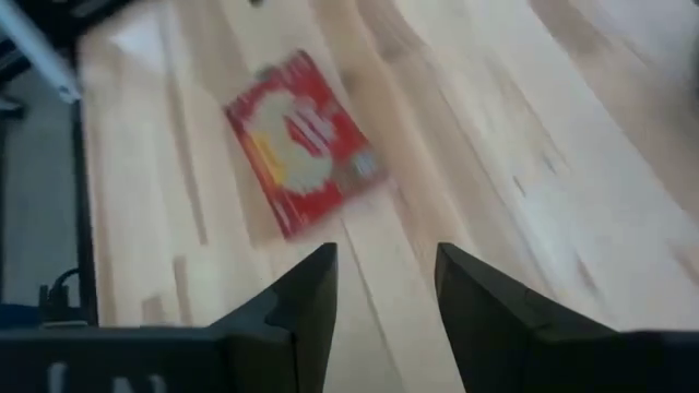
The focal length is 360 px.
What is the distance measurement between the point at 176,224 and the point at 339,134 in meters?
0.184

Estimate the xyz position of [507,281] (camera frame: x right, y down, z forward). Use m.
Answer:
(0.035, 0.018, 0.078)

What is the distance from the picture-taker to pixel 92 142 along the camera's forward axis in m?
0.425

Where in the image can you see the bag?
[300,142]

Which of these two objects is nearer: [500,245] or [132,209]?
[500,245]

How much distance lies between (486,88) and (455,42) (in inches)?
2.32

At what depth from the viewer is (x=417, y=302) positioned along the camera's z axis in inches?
9.56

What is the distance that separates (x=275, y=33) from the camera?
37.9 cm

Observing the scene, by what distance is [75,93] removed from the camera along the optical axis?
1.494ft

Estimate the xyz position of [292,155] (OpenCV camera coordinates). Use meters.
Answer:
(-0.052, -0.038, 0.320)

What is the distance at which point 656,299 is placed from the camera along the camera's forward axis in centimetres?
20.0

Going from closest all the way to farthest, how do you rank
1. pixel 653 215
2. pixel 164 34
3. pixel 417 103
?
1. pixel 653 215
2. pixel 417 103
3. pixel 164 34

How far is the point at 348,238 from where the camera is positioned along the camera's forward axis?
27.8 cm

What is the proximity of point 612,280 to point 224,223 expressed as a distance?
298mm

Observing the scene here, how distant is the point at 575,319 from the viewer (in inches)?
2.43

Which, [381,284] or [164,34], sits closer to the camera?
[381,284]

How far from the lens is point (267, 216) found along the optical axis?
312 millimetres

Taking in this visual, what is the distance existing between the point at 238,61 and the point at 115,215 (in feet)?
0.699
